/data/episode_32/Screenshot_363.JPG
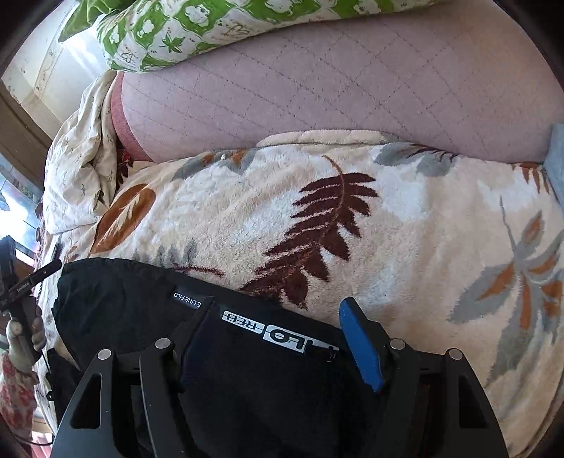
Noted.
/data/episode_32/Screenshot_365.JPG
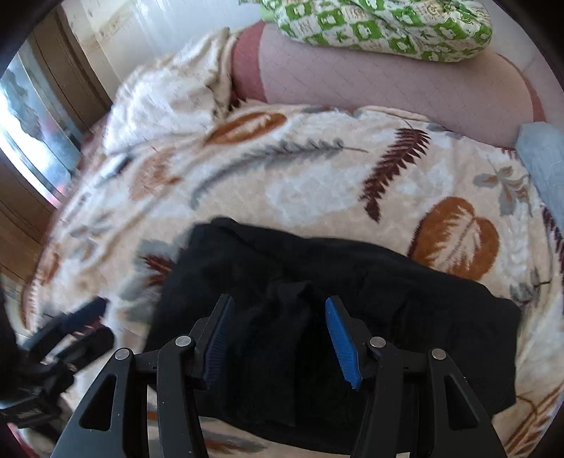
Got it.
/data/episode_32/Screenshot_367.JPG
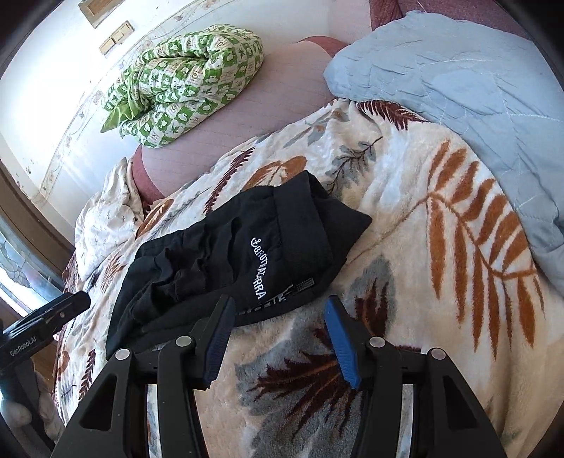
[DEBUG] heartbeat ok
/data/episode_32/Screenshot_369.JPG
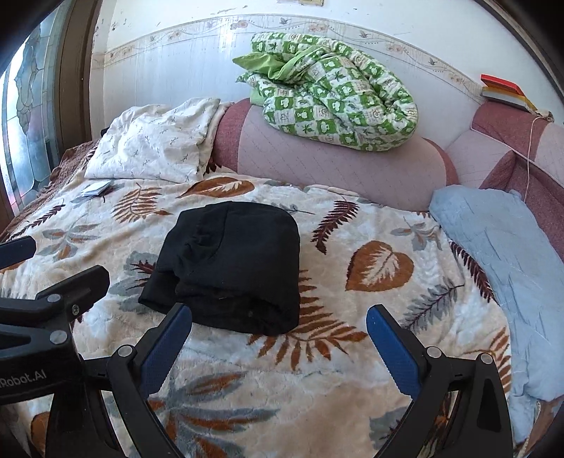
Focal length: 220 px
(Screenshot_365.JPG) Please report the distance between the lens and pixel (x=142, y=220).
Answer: The camera is 11.1in from pixel (x=142, y=220).
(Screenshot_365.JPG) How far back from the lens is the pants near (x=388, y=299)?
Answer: 5.2in from the camera.
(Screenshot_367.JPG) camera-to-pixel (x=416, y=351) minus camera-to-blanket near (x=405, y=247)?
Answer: Approximately -1.8in.
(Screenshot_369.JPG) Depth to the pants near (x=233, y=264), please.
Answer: It's 8.2in away.
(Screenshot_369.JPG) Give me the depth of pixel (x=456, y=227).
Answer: 15.2in.
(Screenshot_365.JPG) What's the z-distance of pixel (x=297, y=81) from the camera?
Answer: Looks like 13.4in.
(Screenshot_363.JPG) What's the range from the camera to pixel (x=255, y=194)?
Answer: Estimated at 7.6in.
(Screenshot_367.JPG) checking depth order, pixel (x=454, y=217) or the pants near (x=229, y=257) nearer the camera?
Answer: That would be pixel (x=454, y=217).
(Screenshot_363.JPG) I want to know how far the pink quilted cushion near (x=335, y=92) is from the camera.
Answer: It's 6.3in away.
